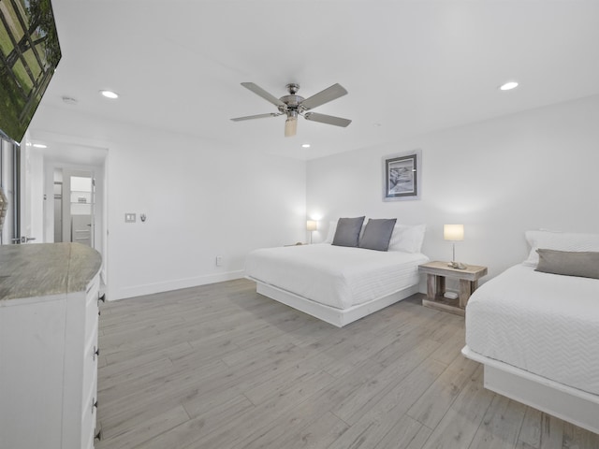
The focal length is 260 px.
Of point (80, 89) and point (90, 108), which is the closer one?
point (80, 89)

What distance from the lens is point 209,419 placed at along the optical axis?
1.48 meters

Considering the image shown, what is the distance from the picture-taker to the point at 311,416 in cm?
150

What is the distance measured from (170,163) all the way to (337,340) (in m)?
3.40

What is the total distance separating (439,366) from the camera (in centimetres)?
200

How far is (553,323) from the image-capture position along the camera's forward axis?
1.42 m

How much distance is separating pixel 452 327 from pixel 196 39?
11.2 feet

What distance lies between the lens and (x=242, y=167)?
475cm

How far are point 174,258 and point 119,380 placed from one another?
2324 millimetres

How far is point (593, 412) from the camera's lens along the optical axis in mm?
1380

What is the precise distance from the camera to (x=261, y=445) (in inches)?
51.6

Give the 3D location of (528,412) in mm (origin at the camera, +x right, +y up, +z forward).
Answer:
(1353, -1109, 1535)

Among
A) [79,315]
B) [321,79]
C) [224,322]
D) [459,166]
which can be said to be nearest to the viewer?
[79,315]

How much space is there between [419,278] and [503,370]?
2.21 metres

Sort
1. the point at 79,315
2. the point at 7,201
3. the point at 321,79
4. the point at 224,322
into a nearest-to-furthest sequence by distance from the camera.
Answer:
the point at 79,315
the point at 7,201
the point at 321,79
the point at 224,322

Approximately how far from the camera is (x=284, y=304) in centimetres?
333

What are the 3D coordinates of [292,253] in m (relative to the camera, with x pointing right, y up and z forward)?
(-0.09, -0.39, 3.41)

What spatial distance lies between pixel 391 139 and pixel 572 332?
3477 mm

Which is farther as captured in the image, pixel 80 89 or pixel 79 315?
pixel 80 89

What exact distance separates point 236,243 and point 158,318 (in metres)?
1.99

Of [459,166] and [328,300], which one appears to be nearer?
[328,300]

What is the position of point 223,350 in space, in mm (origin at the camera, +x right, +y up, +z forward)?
(-655, -1081, 2230)

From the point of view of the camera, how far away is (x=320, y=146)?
4.66 metres
